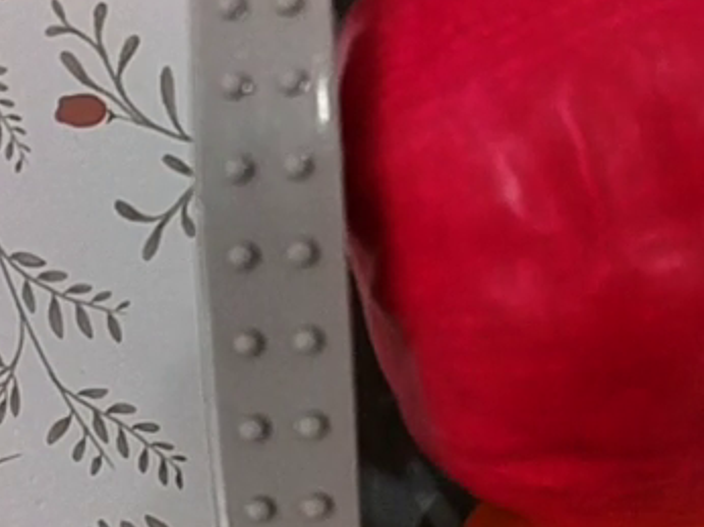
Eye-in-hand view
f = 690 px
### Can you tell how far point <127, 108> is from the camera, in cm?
I'd say 13.1 cm.

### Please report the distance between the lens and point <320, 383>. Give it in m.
0.058 m.

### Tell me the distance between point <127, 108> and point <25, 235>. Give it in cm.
It's about 3.3 cm.

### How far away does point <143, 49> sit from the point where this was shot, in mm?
131 mm or so.

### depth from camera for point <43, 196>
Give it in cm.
Somewhere near 12.9 cm.

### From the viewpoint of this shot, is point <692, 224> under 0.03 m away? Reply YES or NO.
NO

